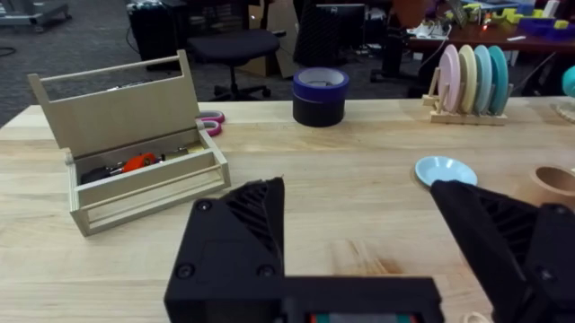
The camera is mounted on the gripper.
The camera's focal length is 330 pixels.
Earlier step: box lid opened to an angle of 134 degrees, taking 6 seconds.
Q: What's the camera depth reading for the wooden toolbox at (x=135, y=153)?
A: about 46.9 centimeters
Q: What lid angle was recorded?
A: 134 degrees
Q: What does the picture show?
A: It shows a view past black gripper fingers of a wooden tabletop with an open wooden box, tape and dishes on it.
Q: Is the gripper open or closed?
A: The gripper is open.
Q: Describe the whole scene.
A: A robot gripper is over a light wooden table holding an open wooden box with tools inside, rolls of tape, a small pale blue dish and a rack of colored plates. Pink-handled scissors lie behind the box. An office chair and other clutter are in the background.
